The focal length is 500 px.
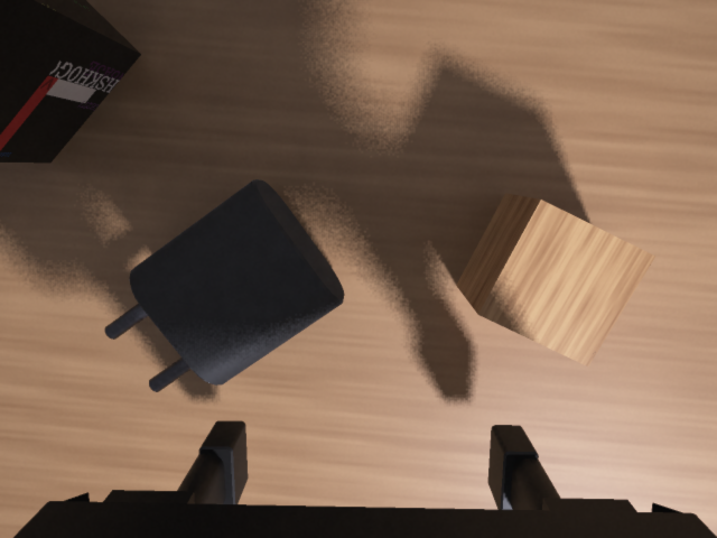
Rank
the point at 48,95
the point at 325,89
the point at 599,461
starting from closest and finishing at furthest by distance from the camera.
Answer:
the point at 48,95 → the point at 325,89 → the point at 599,461

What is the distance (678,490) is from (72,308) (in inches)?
7.75

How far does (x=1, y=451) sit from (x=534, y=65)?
0.654 ft

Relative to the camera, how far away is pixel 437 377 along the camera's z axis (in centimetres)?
15.3

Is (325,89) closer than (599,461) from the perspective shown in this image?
Yes

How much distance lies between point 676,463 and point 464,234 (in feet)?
0.328

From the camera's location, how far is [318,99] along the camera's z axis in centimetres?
13.8

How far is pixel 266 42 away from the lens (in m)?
0.135

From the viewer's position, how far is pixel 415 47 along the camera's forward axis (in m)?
0.135

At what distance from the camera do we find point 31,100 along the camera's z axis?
113 mm

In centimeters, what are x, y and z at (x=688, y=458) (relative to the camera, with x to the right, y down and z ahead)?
(10.3, 5.9, 15.7)

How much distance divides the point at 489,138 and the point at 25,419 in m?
0.166

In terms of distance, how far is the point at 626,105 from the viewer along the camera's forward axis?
0.137 meters

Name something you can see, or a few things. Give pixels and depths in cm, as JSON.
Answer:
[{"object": "cube", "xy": [551, 276], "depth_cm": 11.6}, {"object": "plug", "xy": [232, 287], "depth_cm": 12.3}]

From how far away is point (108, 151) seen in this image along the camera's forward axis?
142mm

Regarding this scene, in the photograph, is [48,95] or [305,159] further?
[305,159]

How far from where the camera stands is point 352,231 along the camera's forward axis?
0.475ft

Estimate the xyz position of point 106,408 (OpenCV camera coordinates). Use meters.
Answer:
(-0.079, 0.044, 0.157)
